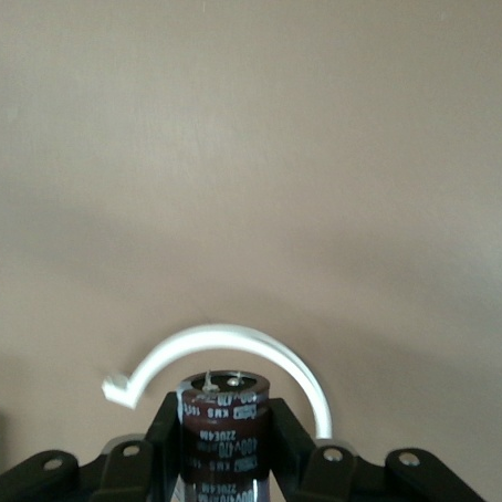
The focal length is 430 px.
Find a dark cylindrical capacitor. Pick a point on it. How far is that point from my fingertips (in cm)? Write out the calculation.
Where the fingertips would meet: pixel (227, 432), depth ≈ 16.4 cm
Dark cylindrical capacitor: pixel (225, 417), depth ≈ 12.9 cm
Ahead = object depth - fingertip depth = 12.9 - 16.4 = -3.5 cm
Right of the fingertips ≈ 0.1 cm
Down from the fingertips ≈ -1.8 cm
Distance = √(ahead² + right² + down²) = √((-3.5)² + 0.1² + (-1.8)²) = 3.9 cm
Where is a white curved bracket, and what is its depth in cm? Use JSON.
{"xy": [122, 389], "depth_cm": 33.1}
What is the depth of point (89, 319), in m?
0.350
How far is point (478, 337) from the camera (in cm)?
31.8
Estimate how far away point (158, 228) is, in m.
0.332
